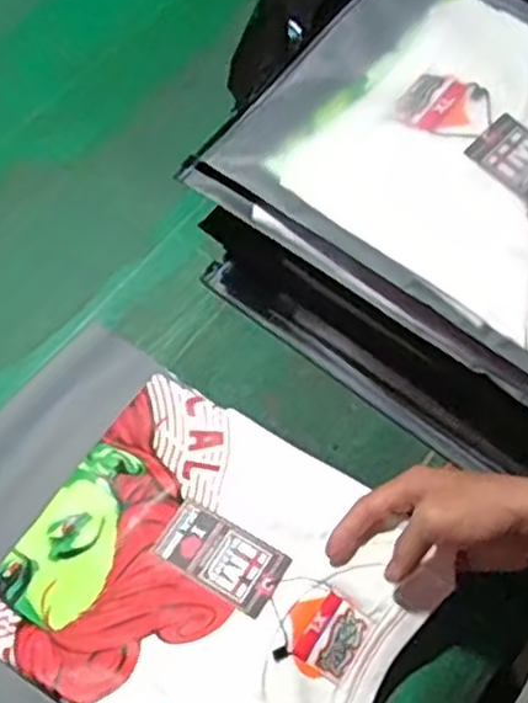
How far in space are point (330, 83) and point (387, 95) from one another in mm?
48

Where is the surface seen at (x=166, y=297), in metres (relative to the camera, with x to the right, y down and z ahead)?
(-0.080, -0.045, 0.703)

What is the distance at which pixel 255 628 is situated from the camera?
1.819 ft

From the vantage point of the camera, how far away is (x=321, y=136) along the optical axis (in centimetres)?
58.0

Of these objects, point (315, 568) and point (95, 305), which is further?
point (95, 305)

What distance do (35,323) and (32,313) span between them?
0.41 inches

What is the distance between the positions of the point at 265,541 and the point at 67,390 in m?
0.21

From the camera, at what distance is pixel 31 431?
0.66 meters

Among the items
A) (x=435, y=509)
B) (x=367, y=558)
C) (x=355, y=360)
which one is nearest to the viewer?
(x=435, y=509)

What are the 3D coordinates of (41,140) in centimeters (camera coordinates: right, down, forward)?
(-20.4, -19.5, 78.7)

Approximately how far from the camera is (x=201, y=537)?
1.930 feet

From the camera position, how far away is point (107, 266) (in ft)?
2.40

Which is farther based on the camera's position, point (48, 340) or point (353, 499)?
point (48, 340)

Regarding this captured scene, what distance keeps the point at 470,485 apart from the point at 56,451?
330mm

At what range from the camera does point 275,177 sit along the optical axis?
57.0 centimetres

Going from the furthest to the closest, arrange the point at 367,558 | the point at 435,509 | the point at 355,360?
the point at 355,360 > the point at 367,558 > the point at 435,509

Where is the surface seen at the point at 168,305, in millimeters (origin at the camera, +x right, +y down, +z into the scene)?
(-79, -38, 700)

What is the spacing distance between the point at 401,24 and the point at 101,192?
0.31m

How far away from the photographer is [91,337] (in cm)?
69.2

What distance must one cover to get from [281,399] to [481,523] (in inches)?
8.48

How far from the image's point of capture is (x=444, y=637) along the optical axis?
0.56 metres

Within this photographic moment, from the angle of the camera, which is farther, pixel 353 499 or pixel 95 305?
pixel 95 305

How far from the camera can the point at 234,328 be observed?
0.69 metres
